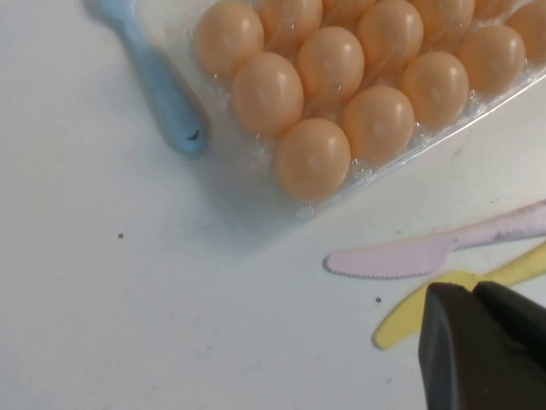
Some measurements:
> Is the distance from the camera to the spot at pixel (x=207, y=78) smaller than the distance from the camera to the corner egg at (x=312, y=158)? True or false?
false
